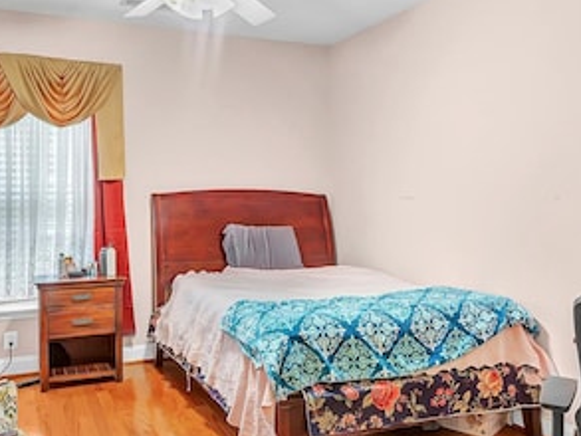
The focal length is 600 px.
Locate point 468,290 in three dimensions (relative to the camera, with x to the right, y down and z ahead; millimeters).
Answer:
(1048, 426, 3561)

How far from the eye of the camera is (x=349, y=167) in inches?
199

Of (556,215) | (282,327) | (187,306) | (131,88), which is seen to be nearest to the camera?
(282,327)

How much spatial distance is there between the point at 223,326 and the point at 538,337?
1.67 m

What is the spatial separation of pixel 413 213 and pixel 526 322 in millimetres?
1326

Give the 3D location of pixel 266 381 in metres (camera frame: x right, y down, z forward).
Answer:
(-0.11, 0.73, 2.66)

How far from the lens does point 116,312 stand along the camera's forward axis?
13.4 ft

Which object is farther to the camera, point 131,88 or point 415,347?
point 131,88

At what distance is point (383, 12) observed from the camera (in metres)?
4.35

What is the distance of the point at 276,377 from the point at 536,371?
1.44 metres

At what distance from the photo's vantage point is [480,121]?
12.0ft

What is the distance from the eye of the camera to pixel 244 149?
4.98 meters

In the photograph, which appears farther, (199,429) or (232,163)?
(232,163)

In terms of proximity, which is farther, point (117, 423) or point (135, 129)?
point (135, 129)

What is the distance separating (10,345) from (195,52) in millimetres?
2619

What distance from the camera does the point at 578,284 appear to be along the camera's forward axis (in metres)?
3.03

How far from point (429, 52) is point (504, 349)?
2.06 metres

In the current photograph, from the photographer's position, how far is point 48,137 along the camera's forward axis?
4.34 meters

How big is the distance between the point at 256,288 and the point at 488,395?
1.50 metres

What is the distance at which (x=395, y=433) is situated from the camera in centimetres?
332

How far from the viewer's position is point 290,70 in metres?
5.16

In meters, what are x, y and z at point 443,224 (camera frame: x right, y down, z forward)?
(1.00, 0.04, 3.98)

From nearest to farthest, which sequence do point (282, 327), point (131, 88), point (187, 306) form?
1. point (282, 327)
2. point (187, 306)
3. point (131, 88)
